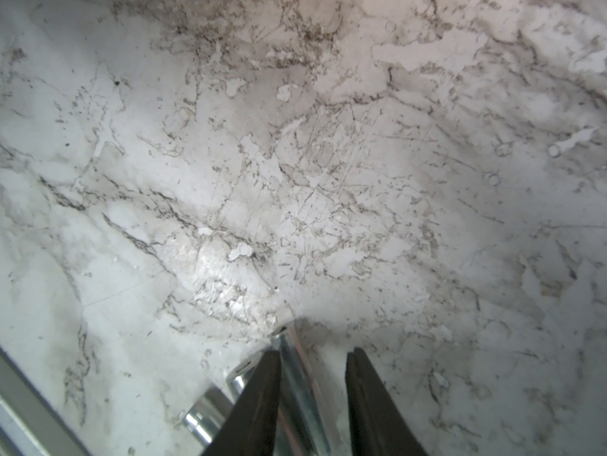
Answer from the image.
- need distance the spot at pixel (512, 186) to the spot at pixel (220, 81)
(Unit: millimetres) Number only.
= 140
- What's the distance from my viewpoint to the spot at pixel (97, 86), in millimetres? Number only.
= 133
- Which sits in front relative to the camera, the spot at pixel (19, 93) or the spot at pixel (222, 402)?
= spot at pixel (222, 402)
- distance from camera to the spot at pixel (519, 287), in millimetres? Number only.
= 103
